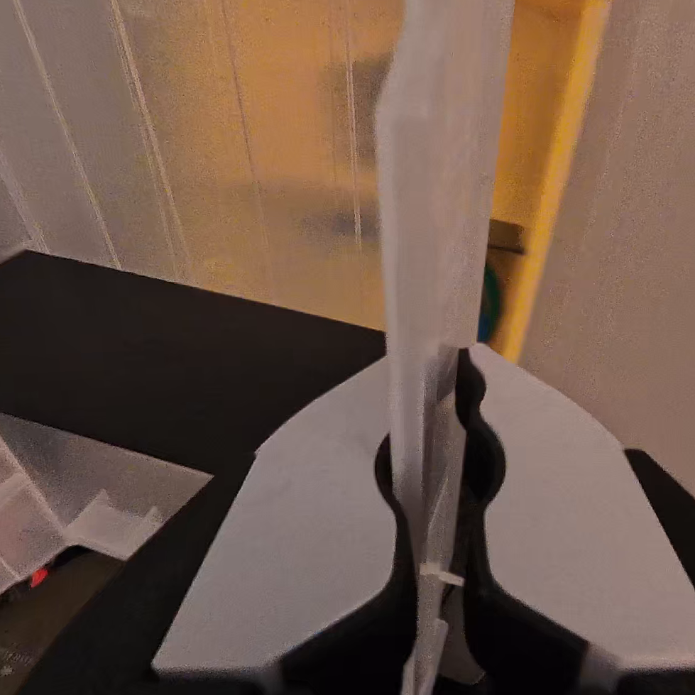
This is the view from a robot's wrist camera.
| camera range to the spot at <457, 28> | 3.3 inches |
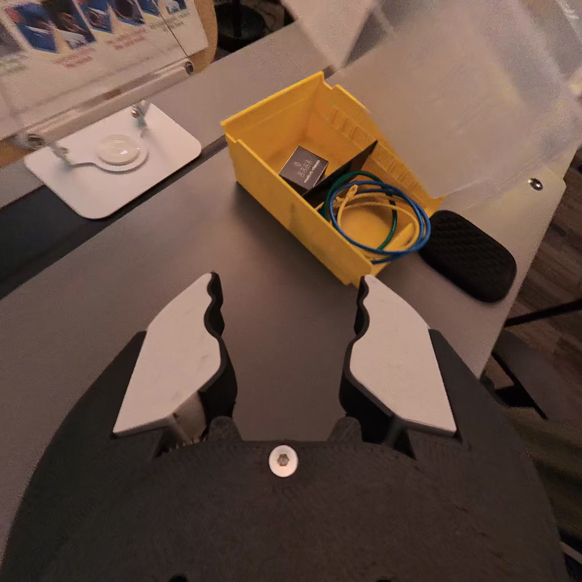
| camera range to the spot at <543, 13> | 8.6 inches |
